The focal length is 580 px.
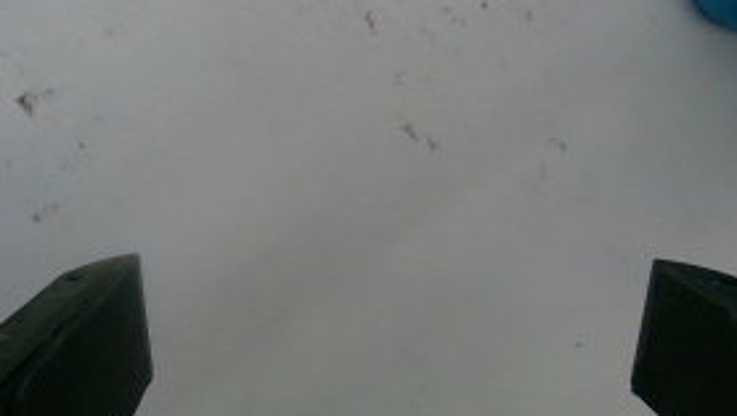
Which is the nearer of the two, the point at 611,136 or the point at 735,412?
the point at 735,412

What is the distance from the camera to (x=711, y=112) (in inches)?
9.63

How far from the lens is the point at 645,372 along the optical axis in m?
0.093

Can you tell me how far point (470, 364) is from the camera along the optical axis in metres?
0.225

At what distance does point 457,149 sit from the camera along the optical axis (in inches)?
8.98

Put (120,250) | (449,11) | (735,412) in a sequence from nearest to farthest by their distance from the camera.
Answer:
(735,412) < (120,250) < (449,11)

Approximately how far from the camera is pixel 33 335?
6.8 cm

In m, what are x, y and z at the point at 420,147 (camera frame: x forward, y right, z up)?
(0.226, 0.019, 0.023)

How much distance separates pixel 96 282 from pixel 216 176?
133 millimetres

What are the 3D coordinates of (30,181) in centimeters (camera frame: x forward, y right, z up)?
(20.4, -12.5, 1.0)

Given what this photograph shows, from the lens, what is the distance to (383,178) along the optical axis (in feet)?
0.733

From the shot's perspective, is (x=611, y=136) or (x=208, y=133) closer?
(x=208, y=133)

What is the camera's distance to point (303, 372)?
21.5cm

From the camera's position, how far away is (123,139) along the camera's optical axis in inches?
8.27

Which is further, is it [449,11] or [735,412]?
[449,11]

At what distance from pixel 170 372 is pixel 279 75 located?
4.69 inches

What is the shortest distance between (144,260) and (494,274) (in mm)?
134

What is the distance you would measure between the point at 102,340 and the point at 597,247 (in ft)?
0.663

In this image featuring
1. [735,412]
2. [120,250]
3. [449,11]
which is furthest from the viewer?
[449,11]

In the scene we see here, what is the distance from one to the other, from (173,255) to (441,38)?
13.2 cm

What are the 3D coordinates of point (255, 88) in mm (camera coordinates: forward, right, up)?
(218, -43, 45)

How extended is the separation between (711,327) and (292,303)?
157 millimetres

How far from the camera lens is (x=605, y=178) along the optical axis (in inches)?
9.31
